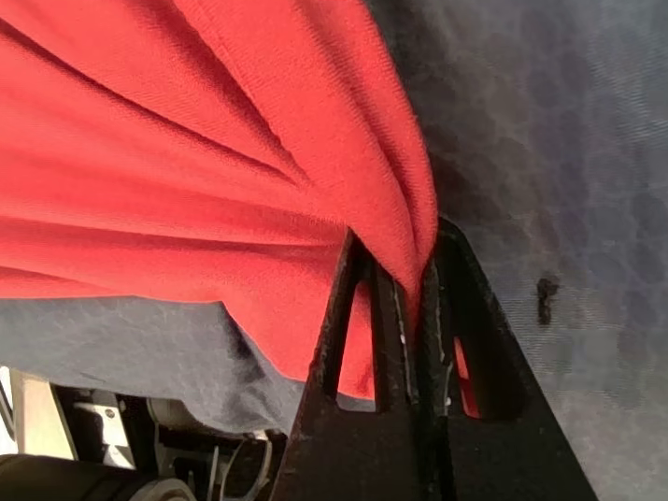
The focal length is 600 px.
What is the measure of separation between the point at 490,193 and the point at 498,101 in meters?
0.018

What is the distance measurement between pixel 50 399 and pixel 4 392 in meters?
0.101

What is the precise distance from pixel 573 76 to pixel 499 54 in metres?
0.012

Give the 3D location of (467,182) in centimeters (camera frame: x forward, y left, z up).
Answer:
(10.9, -2.4, 1.2)

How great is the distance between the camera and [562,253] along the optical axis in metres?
0.105

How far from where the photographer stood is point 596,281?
0.342 feet

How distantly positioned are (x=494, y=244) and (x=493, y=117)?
0.026 meters

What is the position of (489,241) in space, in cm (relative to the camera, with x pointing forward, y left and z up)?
(11.4, -2.9, 0.2)

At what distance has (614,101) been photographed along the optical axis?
85 millimetres

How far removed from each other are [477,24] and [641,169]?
0.033 m

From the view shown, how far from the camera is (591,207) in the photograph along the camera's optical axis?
0.096 m

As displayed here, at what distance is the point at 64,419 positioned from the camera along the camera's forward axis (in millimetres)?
761

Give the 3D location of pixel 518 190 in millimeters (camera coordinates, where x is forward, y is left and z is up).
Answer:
(104, -32, 11)

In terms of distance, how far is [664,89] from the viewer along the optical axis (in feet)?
0.262

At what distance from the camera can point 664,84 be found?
0.261 ft

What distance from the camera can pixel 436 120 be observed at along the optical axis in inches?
4.14

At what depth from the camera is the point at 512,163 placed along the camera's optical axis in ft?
0.332
